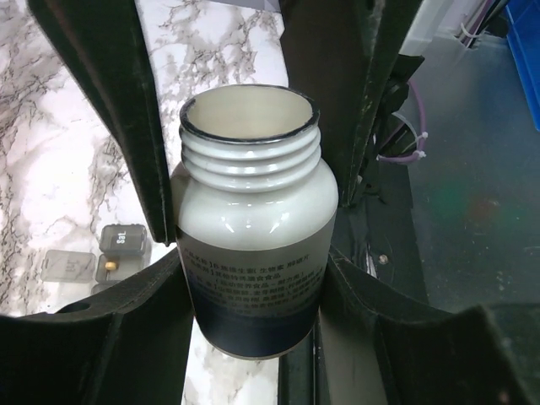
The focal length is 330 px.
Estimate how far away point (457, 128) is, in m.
0.488
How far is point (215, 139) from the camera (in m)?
0.071
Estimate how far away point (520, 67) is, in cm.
57.6
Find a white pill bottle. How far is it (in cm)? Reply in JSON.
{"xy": [256, 189], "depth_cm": 7.5}
